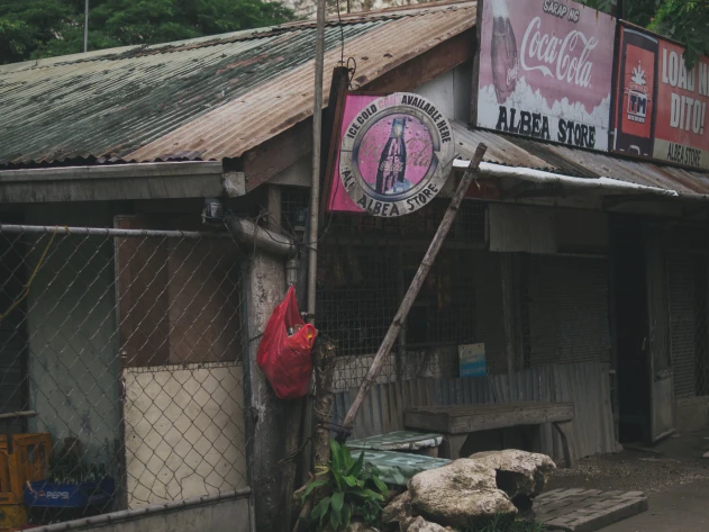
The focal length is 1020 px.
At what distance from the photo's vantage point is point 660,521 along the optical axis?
758 centimetres

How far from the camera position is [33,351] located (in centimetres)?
708

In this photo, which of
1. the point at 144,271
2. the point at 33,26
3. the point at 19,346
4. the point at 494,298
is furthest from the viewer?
the point at 33,26

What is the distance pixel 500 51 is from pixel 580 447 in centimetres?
391

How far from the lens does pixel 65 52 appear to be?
2648 cm

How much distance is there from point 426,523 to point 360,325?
2.09 meters

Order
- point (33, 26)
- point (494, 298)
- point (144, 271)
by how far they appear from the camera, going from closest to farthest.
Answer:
point (144, 271)
point (494, 298)
point (33, 26)

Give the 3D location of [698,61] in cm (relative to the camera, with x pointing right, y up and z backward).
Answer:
(382, 227, -1134)

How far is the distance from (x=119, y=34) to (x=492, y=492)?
82.0 feet

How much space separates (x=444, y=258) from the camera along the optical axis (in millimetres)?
8551

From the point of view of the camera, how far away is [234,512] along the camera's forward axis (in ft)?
20.1

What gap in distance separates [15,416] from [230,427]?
5.41ft

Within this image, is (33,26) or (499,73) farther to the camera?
(33,26)

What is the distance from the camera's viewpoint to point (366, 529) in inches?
243

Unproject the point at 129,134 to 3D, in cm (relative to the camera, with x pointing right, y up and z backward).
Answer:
(-150, 88, -681)

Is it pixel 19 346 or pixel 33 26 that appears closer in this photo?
pixel 19 346

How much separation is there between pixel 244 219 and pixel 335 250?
141 centimetres

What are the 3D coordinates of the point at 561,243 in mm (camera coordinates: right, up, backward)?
(2008, 218, -9911)

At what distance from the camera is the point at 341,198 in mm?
6508

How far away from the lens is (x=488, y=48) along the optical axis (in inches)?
329

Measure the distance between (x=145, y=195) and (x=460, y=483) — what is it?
8.48 ft

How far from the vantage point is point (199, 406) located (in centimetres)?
636

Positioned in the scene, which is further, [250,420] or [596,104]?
[596,104]
